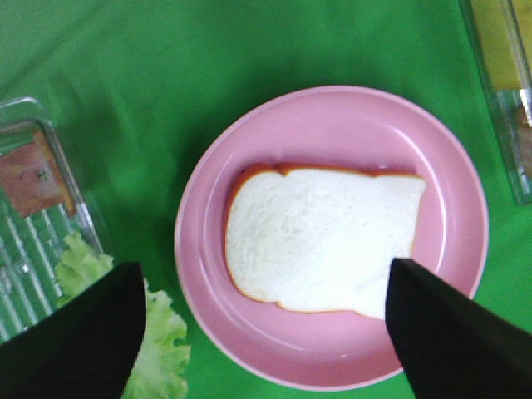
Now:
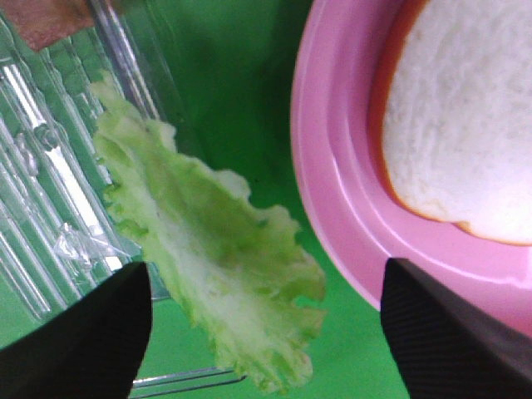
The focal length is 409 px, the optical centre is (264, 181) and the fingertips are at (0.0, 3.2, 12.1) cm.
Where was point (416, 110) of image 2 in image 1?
[241, 241]
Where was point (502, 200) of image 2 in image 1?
[293, 287]
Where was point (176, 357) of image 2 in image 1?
out of view
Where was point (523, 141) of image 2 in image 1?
[295, 255]
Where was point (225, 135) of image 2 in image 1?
[139, 261]
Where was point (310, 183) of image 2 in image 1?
[187, 283]
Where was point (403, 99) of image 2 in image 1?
[234, 236]
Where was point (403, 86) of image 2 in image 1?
[233, 230]
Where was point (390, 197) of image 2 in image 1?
[236, 290]
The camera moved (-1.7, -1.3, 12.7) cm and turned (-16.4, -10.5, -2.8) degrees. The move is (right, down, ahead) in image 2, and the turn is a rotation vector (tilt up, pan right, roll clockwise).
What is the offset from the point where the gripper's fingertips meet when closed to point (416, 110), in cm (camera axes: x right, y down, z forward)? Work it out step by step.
In image 1: (241, 241)
Lens distortion: small
Corrected for the turn = (241, 241) rotated by (16.4, 10.5, 2.8) degrees = (317, 124)
Shift in x = 317 - 416 = -99 px
Pixels from centre = 317 - 264 = 53 px
Depth = (focal length * move right - pixels from centre * move ahead) / shift = (409 * (-1.7) - 53 * 12.7) / (-99) = (-695.3 - 673.1) / (-99) = -1368.4 / (-99) = 13.8 cm
Right of the camera = (x - centre x) * depth / focal length = (416 - 264) * 13.8 / 409 = 5.1 cm
Down from the camera = (y - centre y) * depth / focal length = (110 - 181) * 13.8 / 409 = -2.4 cm
Offset = (right, down, depth) - fingertips = (5.1, -2.4, 13.8) - (0.0, 3.2, 12.1) = (5.1, -5.6, 1.7) cm
If I closed now, would that point be between the fingertips? no
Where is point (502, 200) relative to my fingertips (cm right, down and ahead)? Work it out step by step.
In image 1: (293, 287)
Lens distortion: small
Corrected for the turn = (293, 287) rotated by (16.4, 10.5, 2.8) degrees = (366, 172)
Shift in x = 366 - 502 = -136 px
Pixels from centre = 366 - 264 = 102 px
Depth = (focal length * move right - pixels from centre * move ahead) / shift = (409 * (-1.7) - 102 * 12.7) / (-136) = (-695.3 - 1295.4) / (-136) = -1990.7 / (-136) = 14.6 cm
Right of the camera ~ 8.3 cm
Down from the camera ~ 0.7 cm
Offset = (right, down, depth) - fingertips = (8.3, 0.7, 14.6) - (0.0, 3.2, 12.1) = (8.3, -2.5, 2.5) cm
If I closed now, would that point be between the fingertips? no
